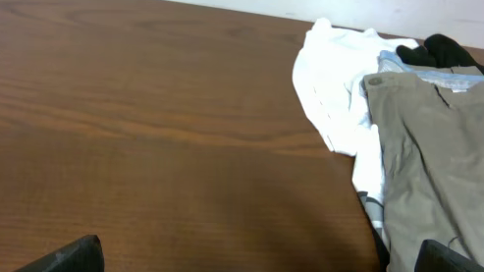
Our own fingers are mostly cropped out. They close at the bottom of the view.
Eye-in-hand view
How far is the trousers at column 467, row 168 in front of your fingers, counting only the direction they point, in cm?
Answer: 17.2cm
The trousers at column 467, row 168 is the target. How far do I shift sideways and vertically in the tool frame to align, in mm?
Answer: Right: 180mm, then down: 60mm
